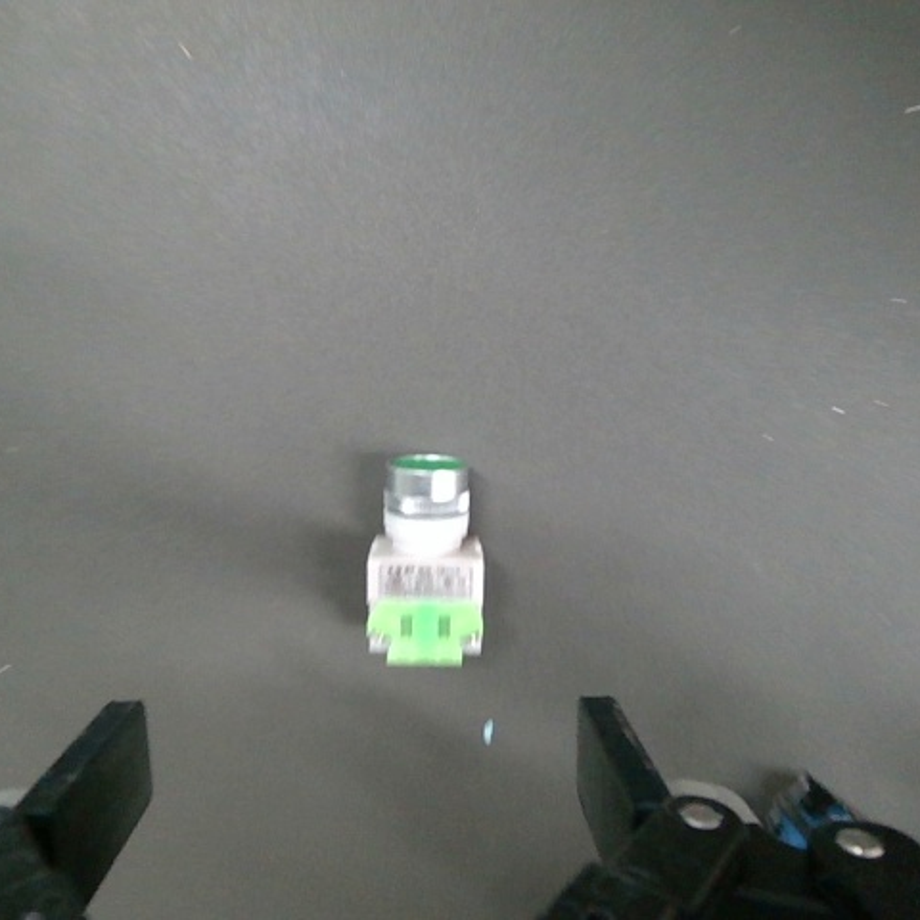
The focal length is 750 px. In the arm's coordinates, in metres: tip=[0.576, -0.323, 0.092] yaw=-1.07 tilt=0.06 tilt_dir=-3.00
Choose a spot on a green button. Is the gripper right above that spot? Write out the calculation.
Green button: at (426, 564)
Where the gripper would land: (384, 631)
Error right in the picture ≈ 0.013 m
Error up in the picture ≈ 0.022 m
Picture right, in the arm's axes = (cos(yaw), sin(yaw)) = (cos(-1.07), sin(-1.07)) = (0.480, -0.877)
Picture up, in the arm's axes = (-sin(yaw), cos(yaw)) = (0.877, 0.480)
Move = error right * picture right + error up * picture up = 0.013 * (0.480, -0.877) + 0.022 * (0.877, 0.480) = (0.026, -0.001) m
Target = tip + move = (0.576, -0.323) + (0.026, -0.001) = (0.602, -0.324) m
Distance to move = sqrt(0.026^2 + (-0.001)^2) = 0.026 m
Lined up (within 0.02 m)? 0.026 >= 0.02, so no
